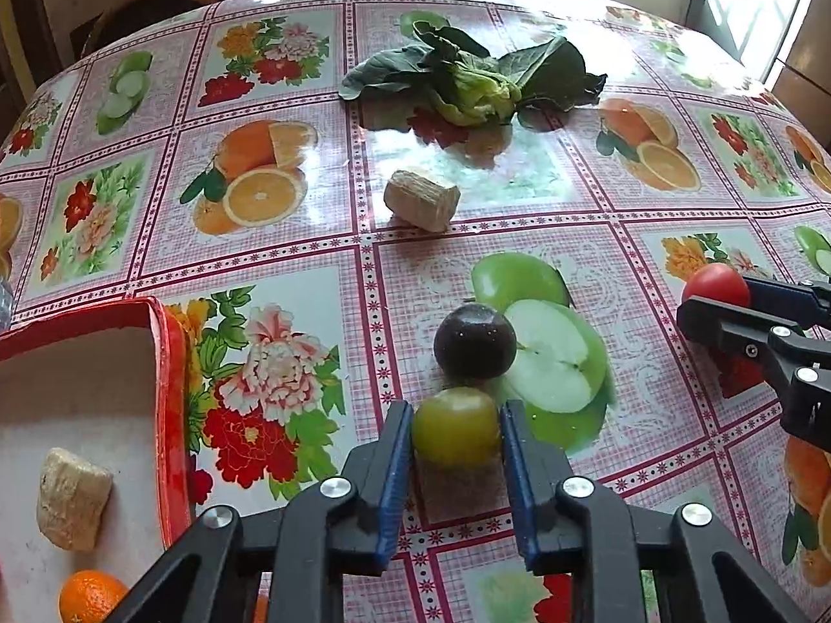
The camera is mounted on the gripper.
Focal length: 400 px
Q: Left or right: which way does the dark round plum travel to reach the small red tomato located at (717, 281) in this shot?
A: Right
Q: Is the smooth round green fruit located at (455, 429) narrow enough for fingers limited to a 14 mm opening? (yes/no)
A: No
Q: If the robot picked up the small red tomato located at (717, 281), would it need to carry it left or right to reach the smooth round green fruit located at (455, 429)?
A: Left
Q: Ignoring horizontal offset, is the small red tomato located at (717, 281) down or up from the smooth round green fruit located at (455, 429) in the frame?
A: Up
